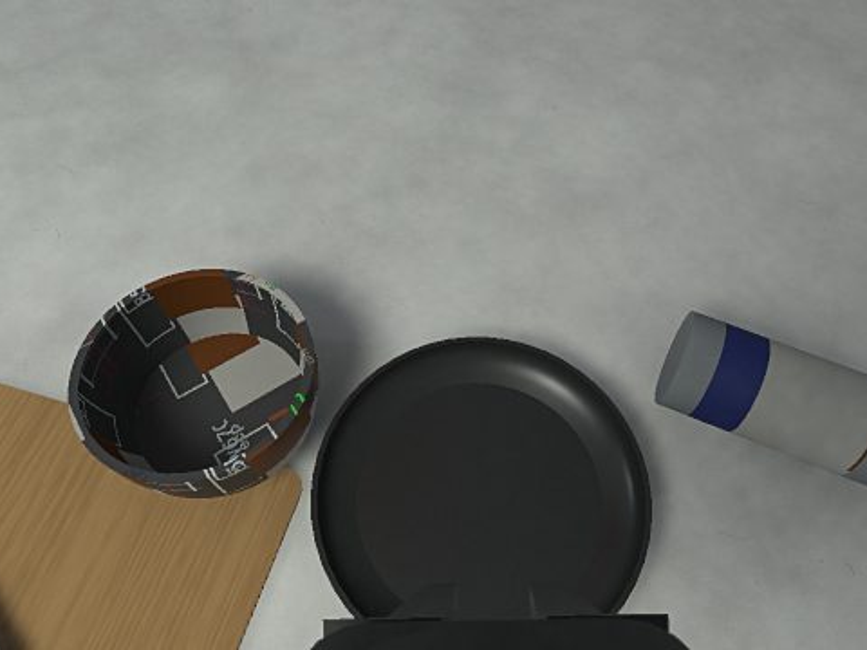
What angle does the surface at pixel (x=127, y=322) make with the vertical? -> 2°
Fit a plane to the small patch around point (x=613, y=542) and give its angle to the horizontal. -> 27°
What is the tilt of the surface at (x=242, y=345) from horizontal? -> 0°
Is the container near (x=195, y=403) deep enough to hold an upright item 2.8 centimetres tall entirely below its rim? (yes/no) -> yes
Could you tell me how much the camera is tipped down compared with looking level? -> 60°
